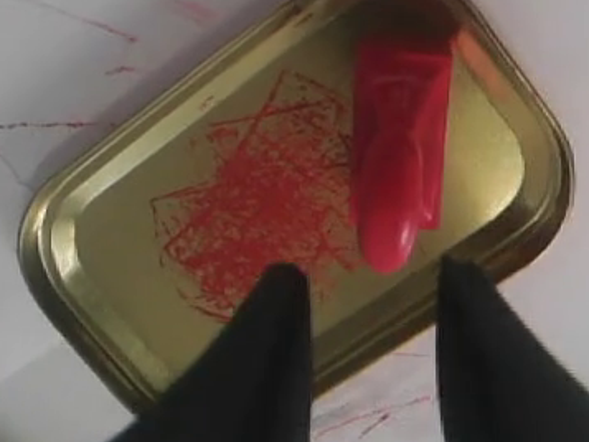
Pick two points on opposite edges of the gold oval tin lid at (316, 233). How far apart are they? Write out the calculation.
True span ≈ 8.8 cm
Opposite edges: (194, 70), (399, 344)
Apparent span = √((399 − 194)² + (344 − 70)²) = 342 px
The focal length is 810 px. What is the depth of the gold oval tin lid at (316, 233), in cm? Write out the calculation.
Depth = focal length × true span ÷ apparent span = 810 × 8.8 ÷ 342 = 20.8 cm
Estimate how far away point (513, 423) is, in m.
0.077
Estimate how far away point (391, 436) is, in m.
0.227
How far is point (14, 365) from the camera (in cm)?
23.1
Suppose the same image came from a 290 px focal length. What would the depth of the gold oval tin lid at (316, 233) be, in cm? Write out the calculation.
Depth = focal length × true span ÷ apparent span = 290 × 8.8 ÷ 342 = 7.5 cm
